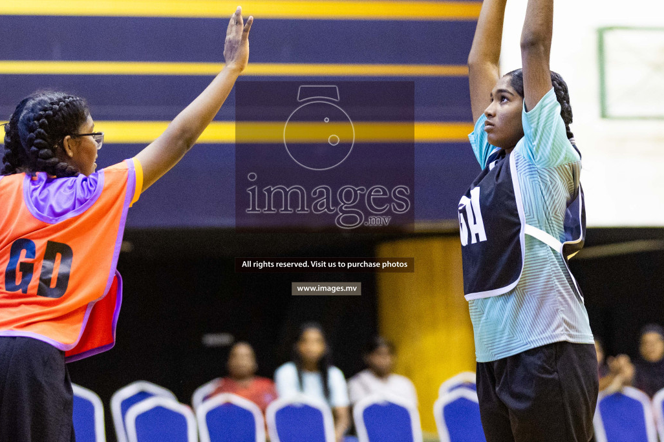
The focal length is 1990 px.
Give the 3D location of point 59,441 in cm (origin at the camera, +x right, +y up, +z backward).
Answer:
(-68, -55, -498)

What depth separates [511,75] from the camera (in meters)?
5.59

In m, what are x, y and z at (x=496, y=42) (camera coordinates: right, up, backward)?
(0.51, 0.56, -6.20)

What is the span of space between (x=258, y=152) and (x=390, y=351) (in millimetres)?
2403

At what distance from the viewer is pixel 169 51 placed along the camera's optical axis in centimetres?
1326

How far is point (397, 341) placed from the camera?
15.8m

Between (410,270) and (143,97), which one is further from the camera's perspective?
(410,270)

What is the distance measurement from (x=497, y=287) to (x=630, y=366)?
1030 cm

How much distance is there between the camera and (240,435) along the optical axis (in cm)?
1299

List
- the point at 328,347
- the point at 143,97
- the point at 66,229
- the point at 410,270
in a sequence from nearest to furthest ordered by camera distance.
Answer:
the point at 66,229, the point at 143,97, the point at 410,270, the point at 328,347

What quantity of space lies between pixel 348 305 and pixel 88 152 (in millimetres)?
15523

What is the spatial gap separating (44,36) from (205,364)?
8.97m

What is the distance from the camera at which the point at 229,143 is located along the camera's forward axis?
13.1 m

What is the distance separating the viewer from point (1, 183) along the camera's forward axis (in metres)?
5.29

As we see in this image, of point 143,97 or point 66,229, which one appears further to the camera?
point 143,97

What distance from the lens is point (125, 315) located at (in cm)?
2114

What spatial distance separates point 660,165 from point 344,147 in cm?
241

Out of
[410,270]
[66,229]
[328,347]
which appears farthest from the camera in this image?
[328,347]

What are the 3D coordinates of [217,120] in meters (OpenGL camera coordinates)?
(-0.75, 0.66, -13.08)

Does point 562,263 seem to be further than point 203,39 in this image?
No

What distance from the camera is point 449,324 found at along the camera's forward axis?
15151 mm

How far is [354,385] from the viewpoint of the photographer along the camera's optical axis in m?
14.6

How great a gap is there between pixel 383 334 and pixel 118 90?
12.7 ft
